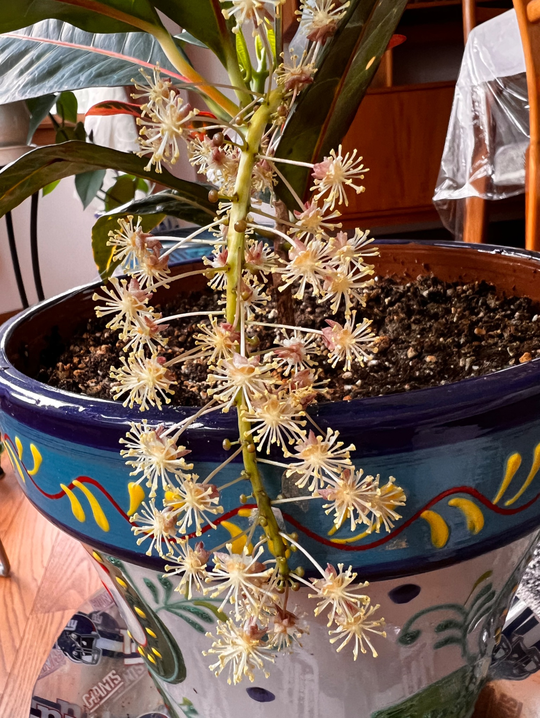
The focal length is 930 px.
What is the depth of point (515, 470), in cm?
44.9
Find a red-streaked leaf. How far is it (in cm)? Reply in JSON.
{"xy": [114, 108], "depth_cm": 69.0}
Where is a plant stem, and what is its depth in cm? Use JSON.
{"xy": [233, 316], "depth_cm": 41.7}
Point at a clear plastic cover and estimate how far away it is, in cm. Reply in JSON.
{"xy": [484, 122], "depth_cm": 145.2}
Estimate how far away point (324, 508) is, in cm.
43.0
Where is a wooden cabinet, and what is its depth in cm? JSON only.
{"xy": [399, 154], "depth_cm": 206.3}
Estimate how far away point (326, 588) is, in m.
0.414
